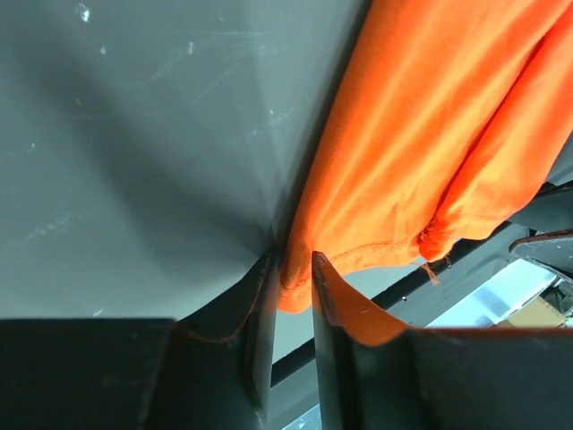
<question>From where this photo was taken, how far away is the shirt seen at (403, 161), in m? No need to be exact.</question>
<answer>0.15</answer>
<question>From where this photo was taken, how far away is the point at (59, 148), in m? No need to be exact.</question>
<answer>0.08</answer>
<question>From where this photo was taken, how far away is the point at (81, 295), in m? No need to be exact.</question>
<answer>0.11</answer>
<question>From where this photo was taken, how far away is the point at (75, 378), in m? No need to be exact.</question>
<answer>0.03</answer>
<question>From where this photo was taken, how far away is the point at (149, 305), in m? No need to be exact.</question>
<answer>0.13</answer>
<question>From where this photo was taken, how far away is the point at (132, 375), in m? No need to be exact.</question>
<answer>0.03</answer>
